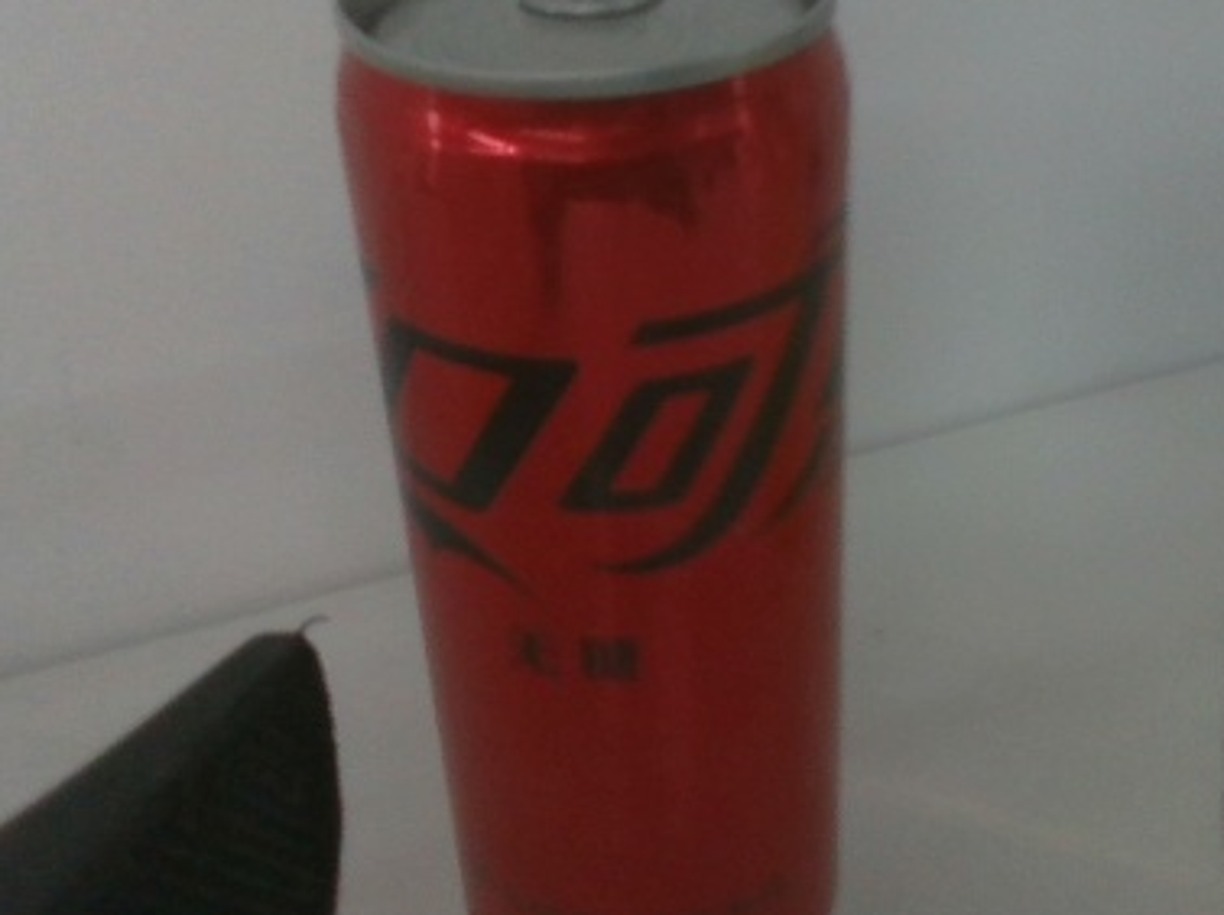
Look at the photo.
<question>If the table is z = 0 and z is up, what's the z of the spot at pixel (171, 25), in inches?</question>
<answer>5</answer>
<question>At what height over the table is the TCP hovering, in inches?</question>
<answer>4</answer>
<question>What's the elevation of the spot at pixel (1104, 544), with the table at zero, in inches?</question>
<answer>0</answer>
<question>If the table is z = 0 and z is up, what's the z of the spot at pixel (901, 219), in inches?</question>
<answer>2</answer>
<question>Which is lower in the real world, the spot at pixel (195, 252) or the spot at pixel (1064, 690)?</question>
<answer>spot at pixel (1064, 690)</answer>
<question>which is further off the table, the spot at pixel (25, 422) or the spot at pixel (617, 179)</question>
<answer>spot at pixel (617, 179)</answer>
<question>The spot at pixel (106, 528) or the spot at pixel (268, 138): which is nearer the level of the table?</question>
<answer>spot at pixel (106, 528)</answer>
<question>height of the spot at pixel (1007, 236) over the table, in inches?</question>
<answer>2</answer>
